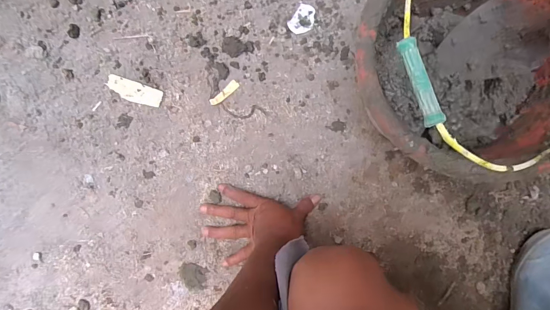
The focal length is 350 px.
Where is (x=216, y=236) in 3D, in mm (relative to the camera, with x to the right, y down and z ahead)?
(-94, 130, 562)

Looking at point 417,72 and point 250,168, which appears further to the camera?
point 250,168

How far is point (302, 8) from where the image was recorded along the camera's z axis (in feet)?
2.021

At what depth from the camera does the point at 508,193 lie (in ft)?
1.912

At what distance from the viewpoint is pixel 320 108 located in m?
0.595

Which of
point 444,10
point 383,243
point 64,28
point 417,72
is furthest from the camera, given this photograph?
point 64,28

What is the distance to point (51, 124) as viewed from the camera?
1.975 ft

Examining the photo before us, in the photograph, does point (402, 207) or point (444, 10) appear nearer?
point (444, 10)

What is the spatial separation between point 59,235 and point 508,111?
726mm

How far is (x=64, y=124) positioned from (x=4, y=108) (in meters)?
0.111

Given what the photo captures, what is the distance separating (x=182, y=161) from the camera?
0.589 meters

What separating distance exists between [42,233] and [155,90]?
0.307 m

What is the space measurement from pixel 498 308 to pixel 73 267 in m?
0.711

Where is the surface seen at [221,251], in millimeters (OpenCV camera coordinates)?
(-88, 157, 571)

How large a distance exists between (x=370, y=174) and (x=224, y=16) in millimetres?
375

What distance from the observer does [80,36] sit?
0.625 m

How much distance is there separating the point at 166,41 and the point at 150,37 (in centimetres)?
2.9

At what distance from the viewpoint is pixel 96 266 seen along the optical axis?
579mm

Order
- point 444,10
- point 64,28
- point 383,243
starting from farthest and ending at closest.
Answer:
point 64,28, point 383,243, point 444,10

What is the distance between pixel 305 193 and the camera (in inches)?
22.97

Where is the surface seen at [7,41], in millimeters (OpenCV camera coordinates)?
(-482, -203, 630)

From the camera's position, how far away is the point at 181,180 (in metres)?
0.586
